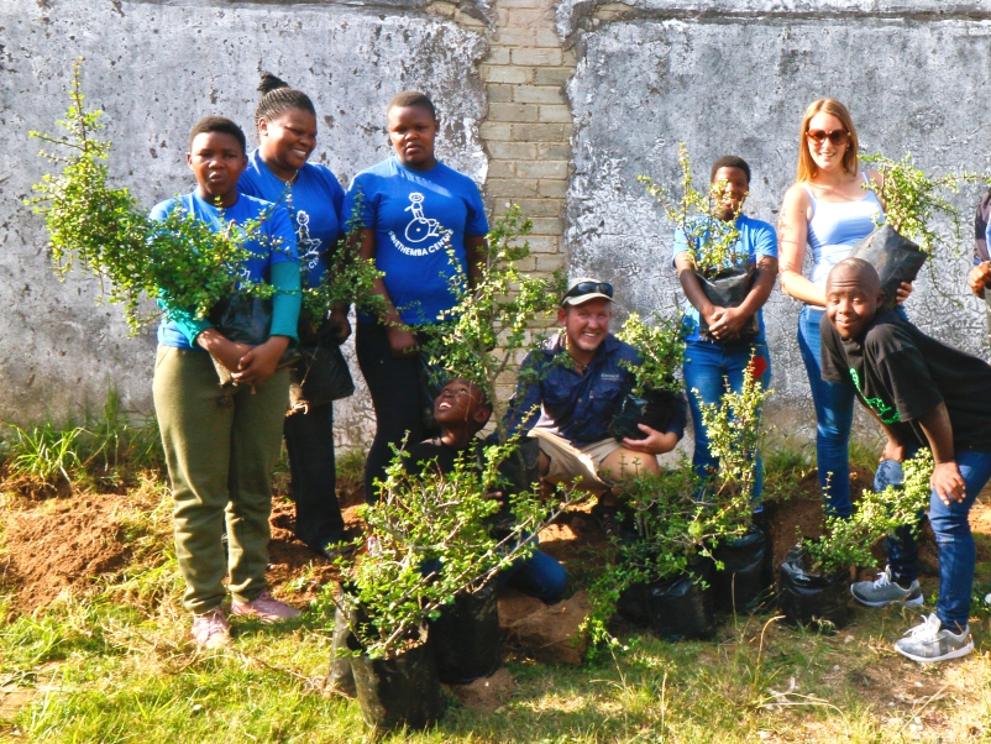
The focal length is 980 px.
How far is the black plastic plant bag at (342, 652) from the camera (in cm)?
329.1
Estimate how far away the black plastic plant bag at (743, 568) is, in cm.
406.6
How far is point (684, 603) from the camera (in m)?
3.832
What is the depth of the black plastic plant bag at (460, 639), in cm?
343.4
